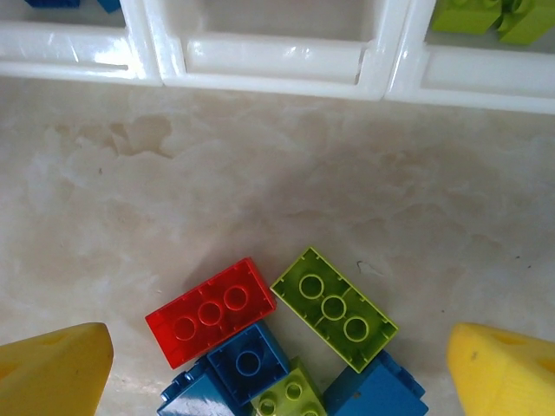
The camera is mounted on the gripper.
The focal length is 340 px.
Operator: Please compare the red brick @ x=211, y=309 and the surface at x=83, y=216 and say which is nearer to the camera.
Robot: the red brick @ x=211, y=309
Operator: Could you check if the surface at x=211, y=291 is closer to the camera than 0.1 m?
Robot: nope
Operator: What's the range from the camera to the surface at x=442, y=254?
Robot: 0.200 m
